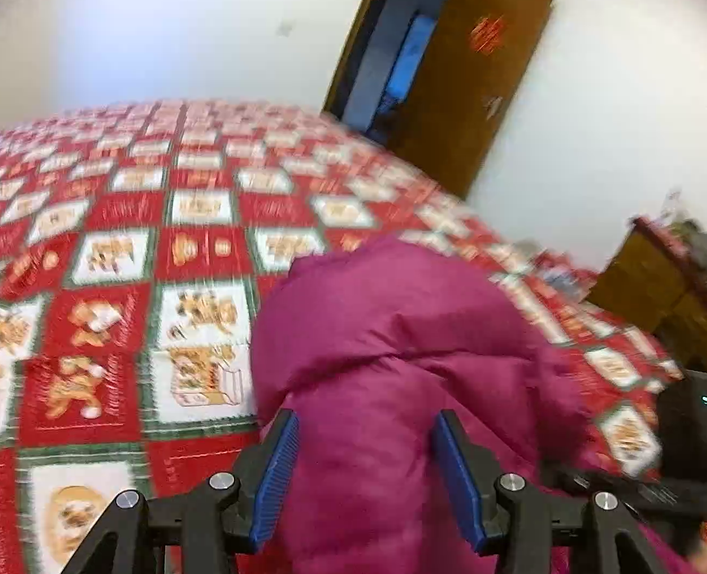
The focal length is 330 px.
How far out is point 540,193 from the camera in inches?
69.27

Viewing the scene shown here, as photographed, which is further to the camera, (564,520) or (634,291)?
(634,291)

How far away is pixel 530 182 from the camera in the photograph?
1818mm

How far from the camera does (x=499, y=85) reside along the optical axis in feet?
5.86

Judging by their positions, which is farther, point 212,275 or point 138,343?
point 212,275

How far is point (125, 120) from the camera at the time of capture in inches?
27.68

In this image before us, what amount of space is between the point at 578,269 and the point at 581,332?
138.1 centimetres

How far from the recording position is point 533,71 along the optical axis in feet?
5.37

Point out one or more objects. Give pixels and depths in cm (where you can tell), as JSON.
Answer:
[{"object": "red patchwork bedspread", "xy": [107, 304], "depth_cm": 22.4}, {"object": "wooden dresser", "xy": [687, 326]}, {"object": "open brown door", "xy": [465, 82], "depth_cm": 200.2}, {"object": "magenta puffer jacket", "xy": [405, 369]}]

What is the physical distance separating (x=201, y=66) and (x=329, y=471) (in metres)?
2.19

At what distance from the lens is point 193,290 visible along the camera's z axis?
0.27 meters

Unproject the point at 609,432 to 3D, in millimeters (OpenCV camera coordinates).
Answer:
(283, 150, 261)

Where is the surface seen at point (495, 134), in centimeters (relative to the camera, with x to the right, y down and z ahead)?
(94.0, -106.8, 195.4)

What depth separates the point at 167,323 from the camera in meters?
0.23

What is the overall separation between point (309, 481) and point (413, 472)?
0.04m

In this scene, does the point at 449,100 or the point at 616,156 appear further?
the point at 449,100

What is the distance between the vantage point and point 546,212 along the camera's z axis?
173.8cm

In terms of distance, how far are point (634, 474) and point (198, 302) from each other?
0.46 m
